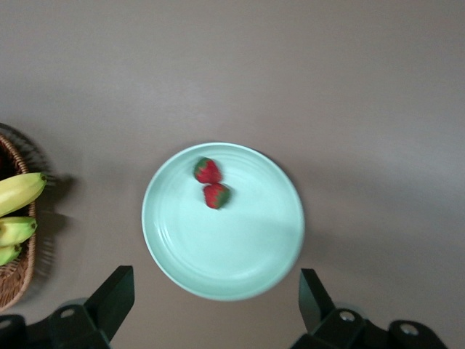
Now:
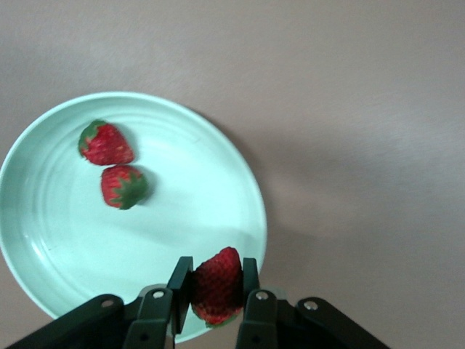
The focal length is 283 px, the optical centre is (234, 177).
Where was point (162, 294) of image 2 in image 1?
on the gripper
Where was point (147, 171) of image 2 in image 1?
[229, 187]
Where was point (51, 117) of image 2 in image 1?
[178, 156]
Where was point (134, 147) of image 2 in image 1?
[221, 172]
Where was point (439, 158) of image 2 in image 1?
[416, 179]
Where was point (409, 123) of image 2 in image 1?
[394, 157]
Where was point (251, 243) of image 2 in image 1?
[293, 232]
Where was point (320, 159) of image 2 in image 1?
[336, 180]
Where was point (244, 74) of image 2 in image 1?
[288, 129]
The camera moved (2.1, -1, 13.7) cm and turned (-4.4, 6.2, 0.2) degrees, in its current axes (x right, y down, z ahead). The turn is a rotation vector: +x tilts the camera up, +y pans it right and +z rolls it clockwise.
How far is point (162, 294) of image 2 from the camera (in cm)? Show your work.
In image 1: it moves with the camera, so can't triangulate
Depth ~ 11.7 cm
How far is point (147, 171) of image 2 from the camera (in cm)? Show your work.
In image 1: (229, 187)
Lens distortion: small
Corrected for the turn = (229, 187) rotated by (4.4, -6.2, -0.2) degrees = (198, 165)
Shift in x = 198 - 147 = 51 px
Pixels from centre = 198 - 234 = -36 px
Depth = (focal length * move right - pixels from centre * move ahead) / shift = (283 * 2.1 - (-36) * 13.7) / 51 = (594.3 - (-493.2)) / 51 = 1087.5 / 51 = 21.3 cm
